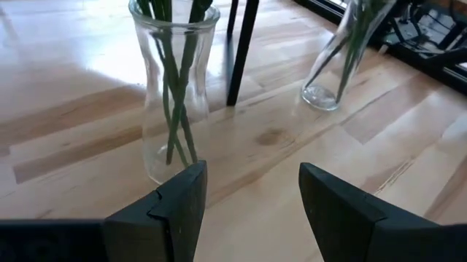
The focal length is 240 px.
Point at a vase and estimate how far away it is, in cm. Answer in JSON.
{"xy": [334, 68], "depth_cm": 30.7}
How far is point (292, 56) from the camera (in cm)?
41.5
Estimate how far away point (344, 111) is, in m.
0.33
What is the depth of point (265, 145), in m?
0.26
